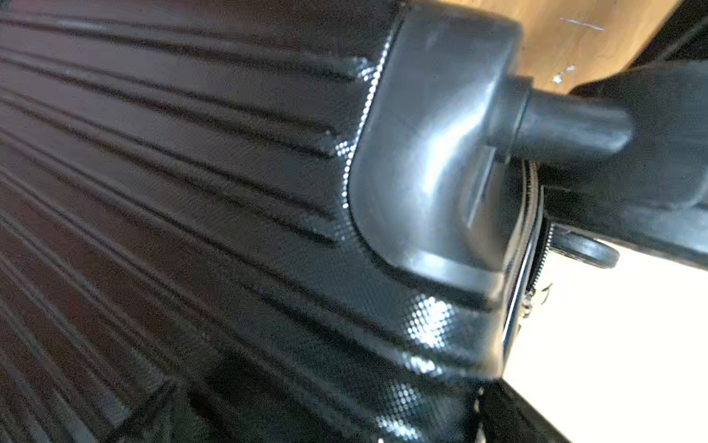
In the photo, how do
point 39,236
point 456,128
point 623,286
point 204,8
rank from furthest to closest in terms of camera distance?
point 623,286 → point 39,236 → point 204,8 → point 456,128

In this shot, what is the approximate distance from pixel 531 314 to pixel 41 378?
29.7 cm

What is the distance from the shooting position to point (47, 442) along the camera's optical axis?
11.7 cm

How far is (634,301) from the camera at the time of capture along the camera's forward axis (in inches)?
9.83

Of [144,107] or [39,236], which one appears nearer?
[144,107]

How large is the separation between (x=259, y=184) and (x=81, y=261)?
0.088 meters

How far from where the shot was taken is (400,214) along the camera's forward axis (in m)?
0.076

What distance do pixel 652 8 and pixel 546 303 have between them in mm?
212

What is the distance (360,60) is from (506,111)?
3.4 cm

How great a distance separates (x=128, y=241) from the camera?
0.106 m

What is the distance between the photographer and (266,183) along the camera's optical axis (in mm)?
85

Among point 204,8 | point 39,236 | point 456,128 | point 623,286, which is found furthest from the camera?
point 623,286

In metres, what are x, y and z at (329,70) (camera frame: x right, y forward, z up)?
(-0.007, 0.080, 0.036)

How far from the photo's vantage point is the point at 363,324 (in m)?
0.076

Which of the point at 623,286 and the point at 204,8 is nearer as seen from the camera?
the point at 204,8

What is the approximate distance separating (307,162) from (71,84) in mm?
122

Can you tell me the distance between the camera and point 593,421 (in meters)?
0.256

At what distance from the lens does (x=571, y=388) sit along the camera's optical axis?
0.851 ft

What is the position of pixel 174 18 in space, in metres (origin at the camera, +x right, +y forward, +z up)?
(-0.062, 0.102, 0.066)

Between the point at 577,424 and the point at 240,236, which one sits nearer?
the point at 240,236

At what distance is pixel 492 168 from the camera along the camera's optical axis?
79 millimetres

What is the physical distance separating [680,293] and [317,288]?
278 millimetres

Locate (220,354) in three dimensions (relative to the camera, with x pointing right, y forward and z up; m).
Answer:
(-0.038, 0.089, -0.035)
